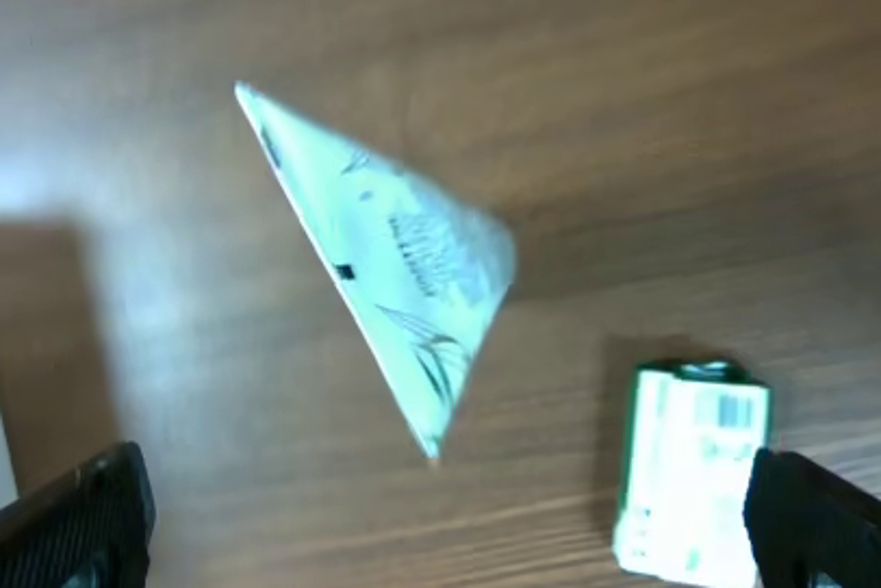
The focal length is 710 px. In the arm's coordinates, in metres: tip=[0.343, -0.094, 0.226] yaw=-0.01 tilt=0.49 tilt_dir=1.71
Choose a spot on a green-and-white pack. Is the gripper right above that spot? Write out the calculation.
Green-and-white pack: at (695, 480)
Spot straight below the gripper: (508, 327)
Offset right in the picture ≈ 0.079 m
Offset up in the picture ≈ -0.060 m
Picture right, in the arm's axes = (cos(yaw), sin(yaw)) = (cos(-0.01), sin(-0.01)) = (1.000, -0.010)
Picture up, in the arm's axes = (-sin(yaw), cos(yaw)) = (0.010, 1.000)
Move = offset right × picture right + offset up × picture up = 0.079 × (1.000, -0.010) + (-0.060) × (0.010, 1.000) = (0.078, -0.061) m
Goal = tip + move = (0.343, -0.094) + (0.078, -0.061) = (0.421, -0.155) m
Length of the move = √(0.078² + (-0.061)²) = 0.099 m
Lined up (within 0.02 m)? 0.099 ≥ 0.02, so no
